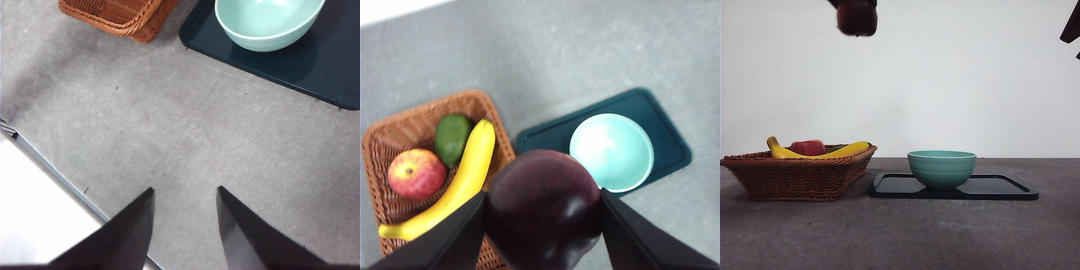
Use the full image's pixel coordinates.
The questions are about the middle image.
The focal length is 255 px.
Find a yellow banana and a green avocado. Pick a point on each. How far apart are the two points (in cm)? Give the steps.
Yellow banana: at (456, 188), depth ~ 36.0 cm
Green avocado: at (451, 138), depth ~ 37.5 cm
Offset across the image ~ 7.2 cm
Depth offset = 37.5 - 36.0 = 1.5 cm
Distance = sqrt(offset across the image**2 + depth offset**2) = sqrt(7.2**2 + 1.5**2) = 7.4 cm
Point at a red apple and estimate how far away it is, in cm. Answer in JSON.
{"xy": [416, 174], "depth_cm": 34.3}
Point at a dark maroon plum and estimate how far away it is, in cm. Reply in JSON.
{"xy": [542, 211], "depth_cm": 9.6}
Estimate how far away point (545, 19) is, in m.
0.550
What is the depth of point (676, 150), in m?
0.438
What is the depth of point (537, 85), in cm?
48.8
